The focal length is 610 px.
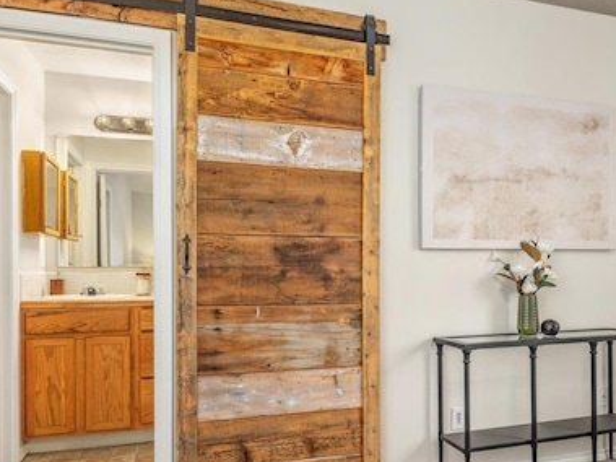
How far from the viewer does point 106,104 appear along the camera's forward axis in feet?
15.4

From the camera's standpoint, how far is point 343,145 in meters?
2.90

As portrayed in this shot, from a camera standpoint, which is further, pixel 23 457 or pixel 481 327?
pixel 23 457

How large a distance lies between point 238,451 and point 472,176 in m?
1.76

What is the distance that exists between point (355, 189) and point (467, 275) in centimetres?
76

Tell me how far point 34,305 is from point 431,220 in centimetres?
236

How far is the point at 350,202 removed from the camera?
2.90 metres

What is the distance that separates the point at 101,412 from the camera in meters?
3.78

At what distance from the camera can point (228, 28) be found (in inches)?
109

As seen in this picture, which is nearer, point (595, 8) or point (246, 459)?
point (246, 459)

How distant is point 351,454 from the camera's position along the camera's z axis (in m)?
2.83

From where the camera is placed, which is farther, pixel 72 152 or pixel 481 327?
pixel 72 152

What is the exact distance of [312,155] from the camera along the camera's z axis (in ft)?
9.38

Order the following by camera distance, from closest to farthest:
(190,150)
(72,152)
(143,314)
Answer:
(190,150) < (143,314) < (72,152)

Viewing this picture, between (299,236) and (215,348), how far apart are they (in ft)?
2.07

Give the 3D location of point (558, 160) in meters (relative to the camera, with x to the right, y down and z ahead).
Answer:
(1.39, -0.39, 3.27)

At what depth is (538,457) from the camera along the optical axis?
10.4 feet

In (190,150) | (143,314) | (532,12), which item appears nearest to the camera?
(190,150)

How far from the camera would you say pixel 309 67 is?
2.88 m

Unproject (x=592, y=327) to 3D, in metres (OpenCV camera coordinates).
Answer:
(1.61, 0.55, 3.30)

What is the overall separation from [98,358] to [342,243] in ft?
6.06

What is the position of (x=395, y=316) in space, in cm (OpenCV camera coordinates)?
(44, 42, 297)

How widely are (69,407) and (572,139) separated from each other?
3326 mm
